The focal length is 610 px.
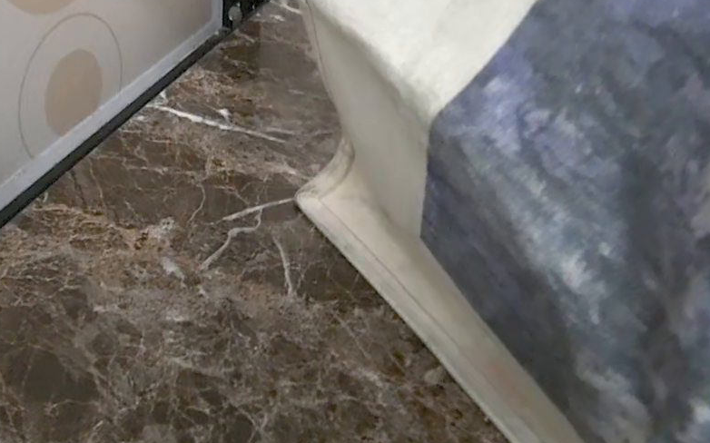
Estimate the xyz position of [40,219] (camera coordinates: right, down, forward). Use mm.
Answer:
(-159, -1, 290)

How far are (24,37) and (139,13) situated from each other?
120 mm

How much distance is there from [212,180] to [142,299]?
86 mm

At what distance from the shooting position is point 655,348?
0.488 feet

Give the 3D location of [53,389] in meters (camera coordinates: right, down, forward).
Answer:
(-0.119, 0.061, 0.229)

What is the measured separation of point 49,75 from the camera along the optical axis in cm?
36.9

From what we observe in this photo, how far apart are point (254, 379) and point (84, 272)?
94mm

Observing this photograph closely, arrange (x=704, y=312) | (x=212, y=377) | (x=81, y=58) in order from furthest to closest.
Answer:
1. (x=81, y=58)
2. (x=212, y=377)
3. (x=704, y=312)

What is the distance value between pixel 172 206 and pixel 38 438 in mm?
127

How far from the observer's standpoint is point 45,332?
0.808 ft

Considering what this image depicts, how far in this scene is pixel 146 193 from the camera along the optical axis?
1.032 ft

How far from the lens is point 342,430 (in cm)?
24.1

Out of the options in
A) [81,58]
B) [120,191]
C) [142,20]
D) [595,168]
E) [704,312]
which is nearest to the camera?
[704,312]

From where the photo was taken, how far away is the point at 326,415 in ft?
0.799

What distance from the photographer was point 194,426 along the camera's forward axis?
0.230m

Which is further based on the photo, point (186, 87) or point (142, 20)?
point (142, 20)

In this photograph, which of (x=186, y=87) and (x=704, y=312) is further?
(x=186, y=87)

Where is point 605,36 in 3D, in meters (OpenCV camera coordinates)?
(0.064, -0.045, 0.164)

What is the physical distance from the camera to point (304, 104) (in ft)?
1.314

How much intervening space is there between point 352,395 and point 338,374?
1.1 centimetres

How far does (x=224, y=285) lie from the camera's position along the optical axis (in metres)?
0.280

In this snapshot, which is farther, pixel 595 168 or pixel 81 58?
pixel 81 58

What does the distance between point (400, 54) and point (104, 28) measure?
294 millimetres
